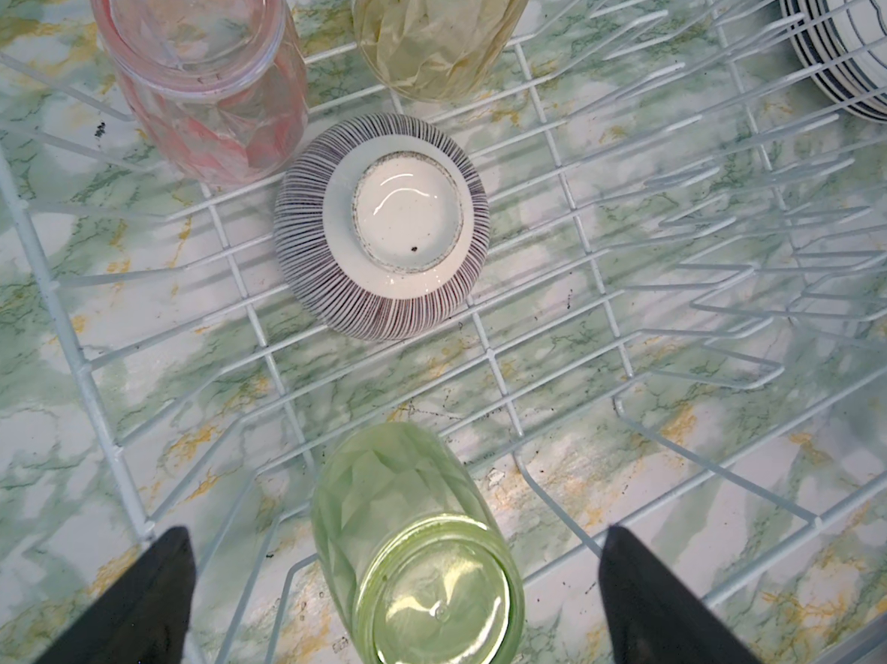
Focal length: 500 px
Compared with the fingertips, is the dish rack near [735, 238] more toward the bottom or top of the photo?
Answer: Top.
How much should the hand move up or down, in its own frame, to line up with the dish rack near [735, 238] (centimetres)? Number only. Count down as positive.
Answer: 5.6
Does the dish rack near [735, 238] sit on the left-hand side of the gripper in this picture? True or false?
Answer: False.
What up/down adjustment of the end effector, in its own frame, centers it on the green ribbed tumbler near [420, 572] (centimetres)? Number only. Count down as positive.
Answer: 8.5
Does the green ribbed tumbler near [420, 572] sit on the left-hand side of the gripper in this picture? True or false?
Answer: False.
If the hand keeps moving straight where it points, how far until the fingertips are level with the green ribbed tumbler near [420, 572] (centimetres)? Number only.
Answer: 5.3
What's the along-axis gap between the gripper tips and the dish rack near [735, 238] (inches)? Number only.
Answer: 10.1
